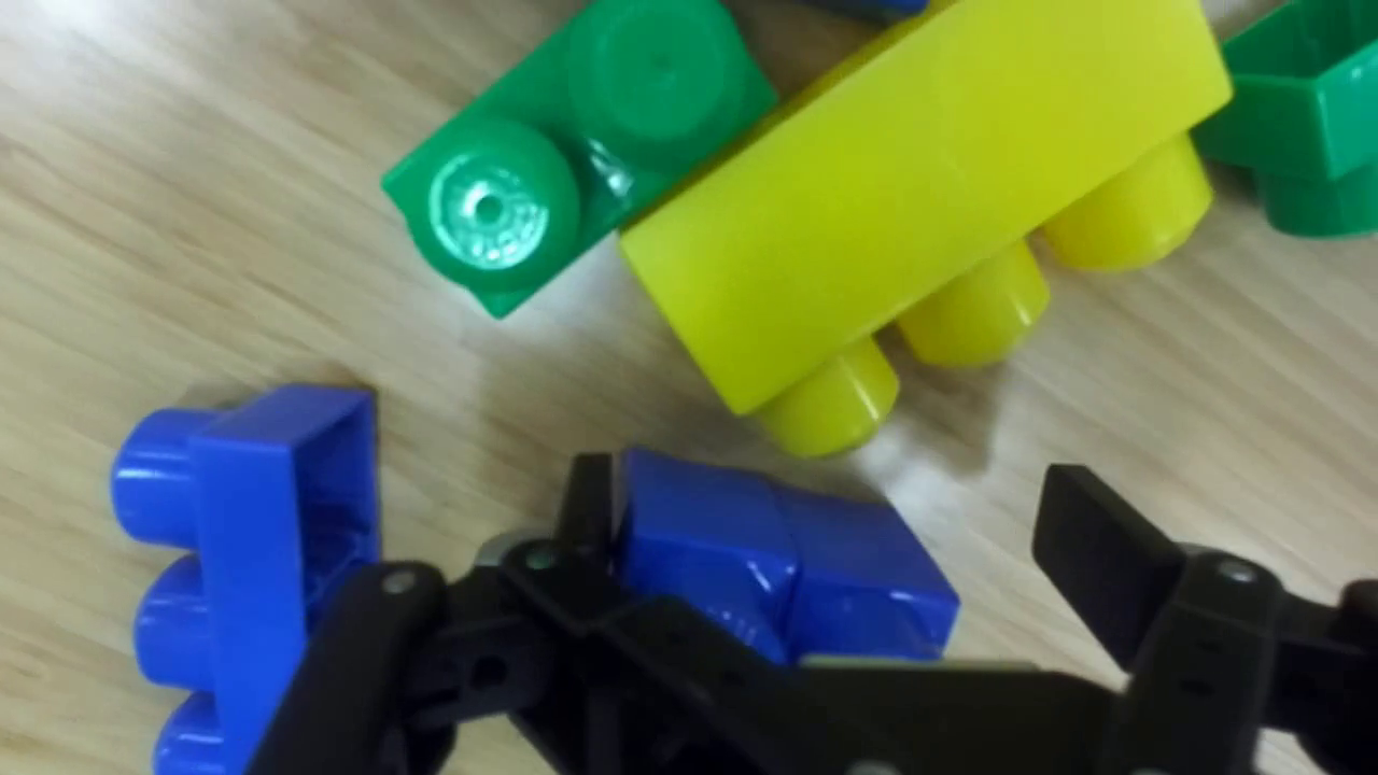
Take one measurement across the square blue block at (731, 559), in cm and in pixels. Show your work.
Physical size ≈ 3.2 cm
Endpoints: (621, 535), (797, 574)
Size in pixels = √((797 − 621)² + (574 − 535)²) = 180 px
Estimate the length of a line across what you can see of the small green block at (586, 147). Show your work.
Physical size ≈ 3.2 cm
Endpoints: (519, 63), (639, 213)
Size in pixels = √((639 − 519)² + (213 − 63)²) = 192 px
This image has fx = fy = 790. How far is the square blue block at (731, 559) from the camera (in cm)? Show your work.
Distance = focal length × physical size ÷ size in pixels = 790 × 3.2 ÷ 180 = 14.0 cm
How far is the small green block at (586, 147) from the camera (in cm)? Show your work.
Distance = focal length × physical size ÷ size in pixels = 790 × 3.2 ÷ 192 = 13.2 cm
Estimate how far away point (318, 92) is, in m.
0.15
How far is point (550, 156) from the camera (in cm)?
12.0
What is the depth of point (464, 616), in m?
0.11
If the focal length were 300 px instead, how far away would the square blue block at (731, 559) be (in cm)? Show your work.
Distance = focal length × physical size ÷ size in pixels = 300 × 3.2 ÷ 180 = 5.3 cm
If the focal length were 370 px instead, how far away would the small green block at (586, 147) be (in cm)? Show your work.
Distance = focal length × physical size ÷ size in pixels = 370 × 3.2 ÷ 192 = 6.2 cm
